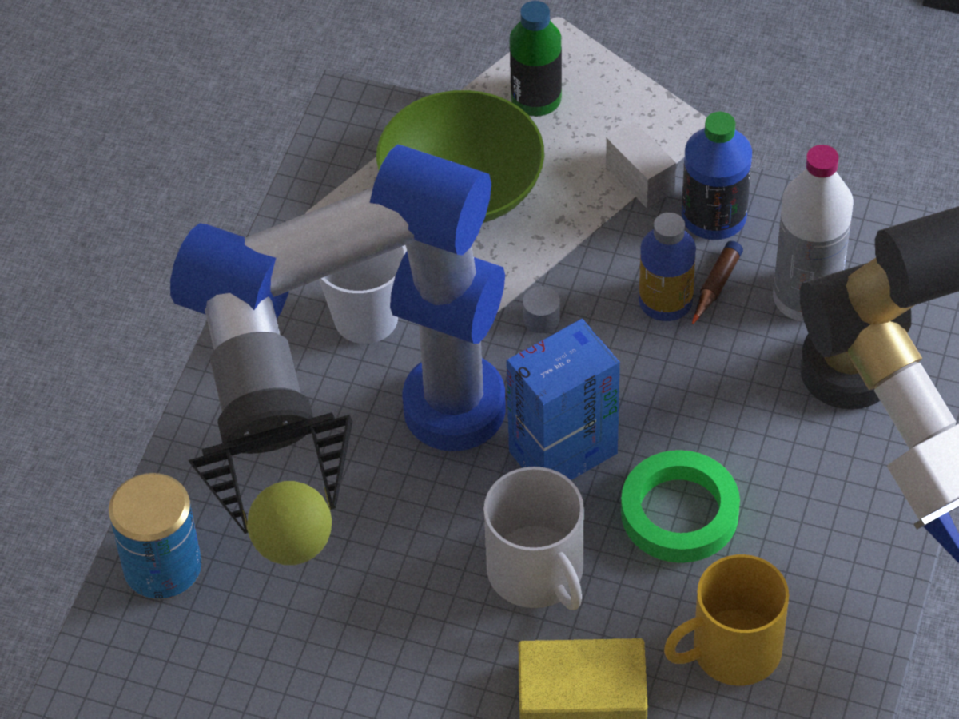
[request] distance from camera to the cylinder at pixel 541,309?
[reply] 2.75 meters
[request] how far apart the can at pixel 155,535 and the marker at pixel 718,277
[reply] 0.64 meters
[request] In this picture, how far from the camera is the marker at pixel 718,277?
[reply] 2.78 meters
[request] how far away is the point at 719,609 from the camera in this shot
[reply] 2.57 meters
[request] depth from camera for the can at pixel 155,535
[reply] 2.51 meters
